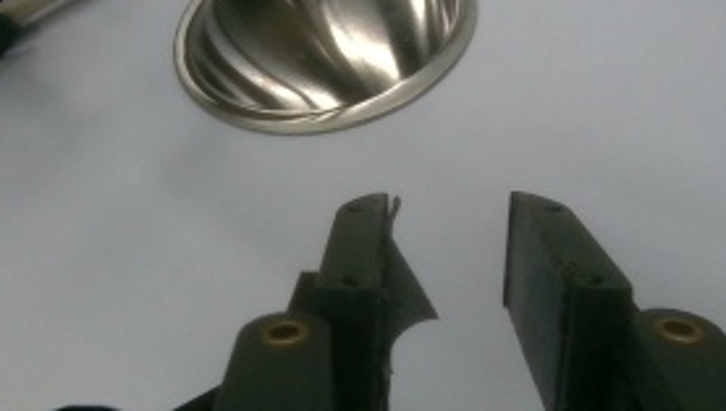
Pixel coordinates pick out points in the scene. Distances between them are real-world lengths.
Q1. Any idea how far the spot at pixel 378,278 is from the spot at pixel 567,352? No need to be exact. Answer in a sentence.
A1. The actual distance between the spot at pixel 378,278 and the spot at pixel 567,352 is close to 3cm.

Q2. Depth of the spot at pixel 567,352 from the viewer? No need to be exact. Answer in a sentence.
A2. In camera coordinates, the spot at pixel 567,352 has a depth of 8cm.

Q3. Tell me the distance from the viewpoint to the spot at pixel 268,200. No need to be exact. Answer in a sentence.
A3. The camera is separated from the spot at pixel 268,200 by 23cm.

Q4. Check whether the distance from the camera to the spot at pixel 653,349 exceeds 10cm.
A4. No.

